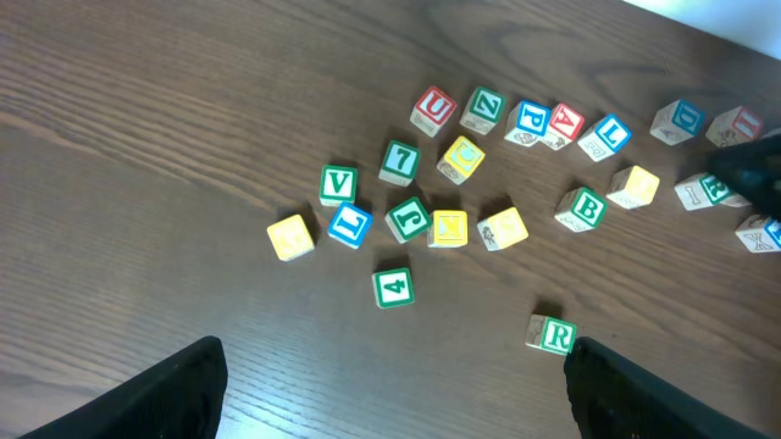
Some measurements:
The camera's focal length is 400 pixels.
**What's the straight distance from the blue-lettered cube @ (350, 223) over to the block @ (288, 233)?**
approximately 53mm

**How wide is the yellow cube @ (448, 235), for grasping purposes?**
approximately 33mm

**For a two-finger grasp, how wide is the blue-lettered cube @ (350, 223)?**
approximately 31mm

